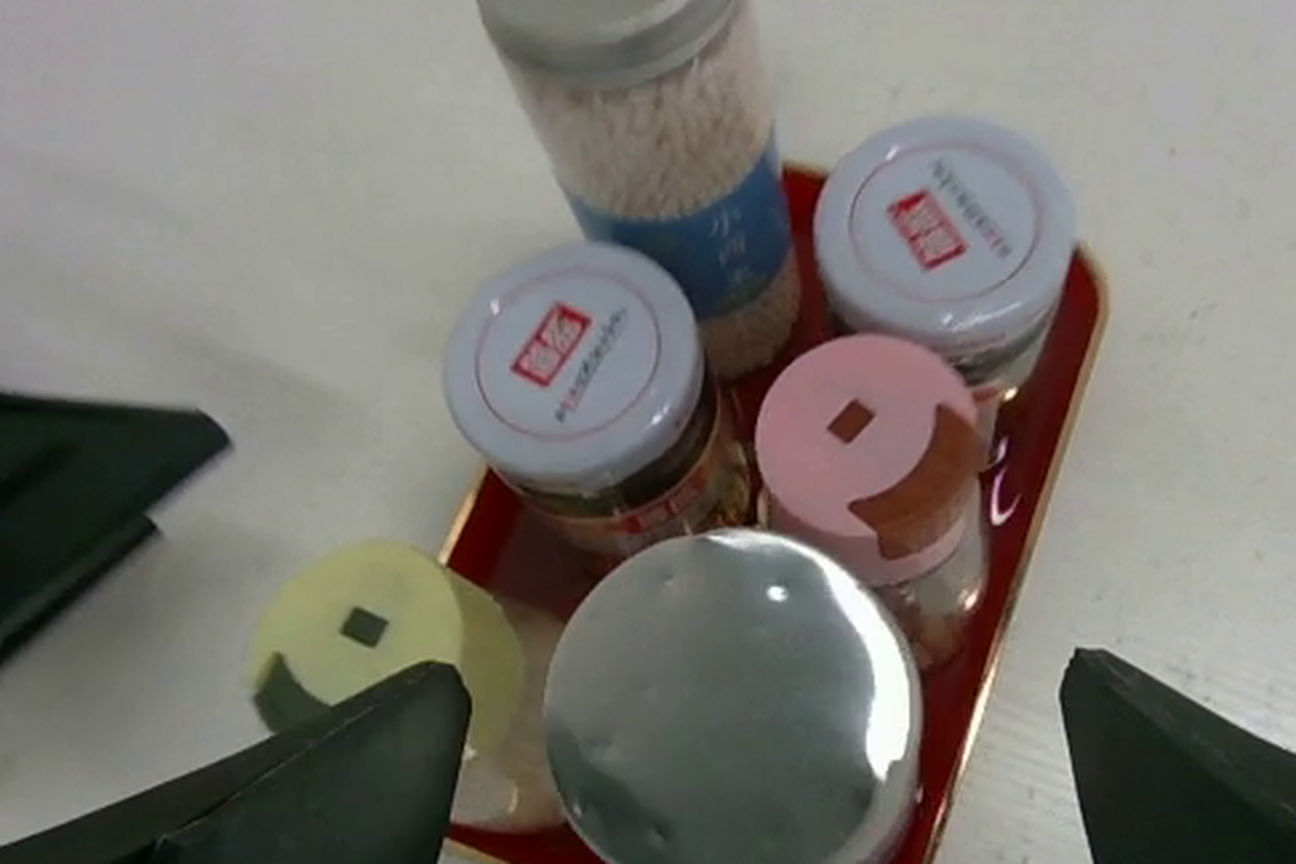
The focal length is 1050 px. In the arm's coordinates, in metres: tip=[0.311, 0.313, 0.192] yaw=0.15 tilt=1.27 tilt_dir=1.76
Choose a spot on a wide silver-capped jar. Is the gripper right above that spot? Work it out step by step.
Wide silver-capped jar: pixel (734, 713)
Going straight down, the gripper lands at: (766, 690)
Error right in the picture ≈ -0.005 m
Error up in the picture ≈ -0.003 m
Picture right, in the arm's axes = (cos(yaw), sin(yaw)) = (cos(0.15), sin(0.15)) = (0.989, 0.149)
Picture up, in the arm's axes = (-sin(yaw), cos(yaw)) = (-0.149, 0.989)
Move = error right × picture right + error up × picture up = -0.005 × (0.989, 0.149) + (-0.003) × (-0.149, 0.989) = (-0.004, -0.004) m
Target = tip + move = (0.311, 0.313) + (-0.004, -0.004) = (0.307, 0.309) m
Distance to move = √((-0.004)² + (-0.004)²) = 0.006 m
Lined up (within 0.02 m)? 0.006 < 0.02, so yes
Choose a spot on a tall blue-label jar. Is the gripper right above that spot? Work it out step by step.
Tall blue-label jar: pixel (638, 97)
Going straight down, the gripper lands at: (766, 690)
Error right in the picture ≈ -0.030 m
Error up in the picture ≈ 0.135 m
Picture right, in the arm's axes = (cos(yaw), sin(yaw)) = (cos(0.15), sin(0.15)) = (0.989, 0.149)
Picture up, in the arm's axes = (-sin(yaw), cos(yaw)) = (-0.149, 0.989)
Move = error right × picture right + error up × picture up = -0.030 × (0.989, 0.149) + 0.135 × (-0.149, 0.989) = (-0.050, 0.129) m
Target = tip + move = (0.311, 0.313) + (-0.050, 0.129) = (0.261, 0.442) m
Distance to move = √((-0.050)² + 0.129²) = 0.138 m
Lined up (within 0.02 m)? 0.138 ≥ 0.02, so no
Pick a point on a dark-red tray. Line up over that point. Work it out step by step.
Dark-red tray: pixel (964, 676)
Going straight down, the gripper lands at: (766, 690)
Error right in the picture ≈ 0.035 m
Error up in the picture ≈ 0.041 m
Picture right, in the arm's axes = (cos(yaw), sin(yaw)) = (cos(0.15), sin(0.15)) = (0.989, 0.149)
Picture up, in the arm's axes = (-sin(yaw), cos(yaw)) = (-0.149, 0.989)
Move = error right × picture right + error up × picture up = 0.035 × (0.989, 0.149) + 0.041 × (-0.149, 0.989) = (0.029, 0.046) m
Target = tip + move = (0.311, 0.313) + (0.029, 0.046) = (0.340, 0.359) m
Distance to move = √(0.029² + 0.046²) = 0.054 m
Already lined up (within 0.02 m)? 0.054 ≥ 0.02, so no
